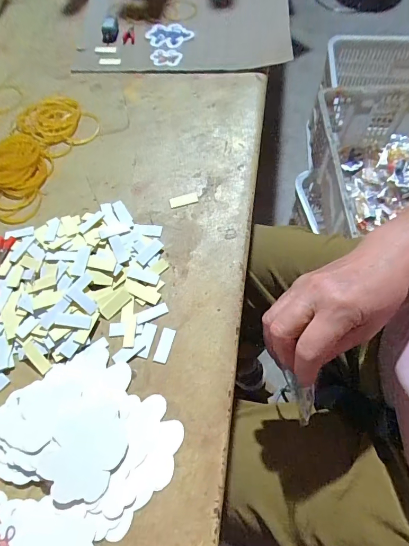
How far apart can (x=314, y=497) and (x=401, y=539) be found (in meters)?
0.079

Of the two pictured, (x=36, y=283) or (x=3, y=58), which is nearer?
(x=36, y=283)

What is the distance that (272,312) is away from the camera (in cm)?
30.0

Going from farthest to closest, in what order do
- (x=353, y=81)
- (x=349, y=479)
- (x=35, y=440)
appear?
1. (x=353, y=81)
2. (x=349, y=479)
3. (x=35, y=440)

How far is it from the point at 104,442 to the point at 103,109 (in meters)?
0.348

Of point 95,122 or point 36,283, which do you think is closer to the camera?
point 36,283

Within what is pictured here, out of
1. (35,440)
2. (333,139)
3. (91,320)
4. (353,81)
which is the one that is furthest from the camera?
(353,81)

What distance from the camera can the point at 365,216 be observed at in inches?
29.98

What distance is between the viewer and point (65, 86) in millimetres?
420

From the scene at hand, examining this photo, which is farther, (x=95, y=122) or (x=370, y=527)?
(x=95, y=122)

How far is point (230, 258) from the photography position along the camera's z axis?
33.1cm

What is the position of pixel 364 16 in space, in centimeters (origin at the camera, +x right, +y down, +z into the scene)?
(55.1, -88.1, 121.1)

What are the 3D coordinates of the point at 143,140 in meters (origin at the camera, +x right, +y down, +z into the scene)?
(-0.068, -0.147, 0.393)

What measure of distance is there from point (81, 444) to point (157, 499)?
6.6 cm

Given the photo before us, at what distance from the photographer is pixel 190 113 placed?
40.6cm

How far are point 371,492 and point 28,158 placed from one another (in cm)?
48.0

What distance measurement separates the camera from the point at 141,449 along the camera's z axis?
10.30 inches

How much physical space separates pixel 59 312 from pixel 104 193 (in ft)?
0.446

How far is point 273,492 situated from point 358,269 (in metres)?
0.225

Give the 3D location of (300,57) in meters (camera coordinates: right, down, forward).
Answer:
(0.327, -0.731, 1.196)

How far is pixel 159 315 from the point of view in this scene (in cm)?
30.7

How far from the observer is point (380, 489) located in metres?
0.335

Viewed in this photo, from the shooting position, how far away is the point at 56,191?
36.8 centimetres
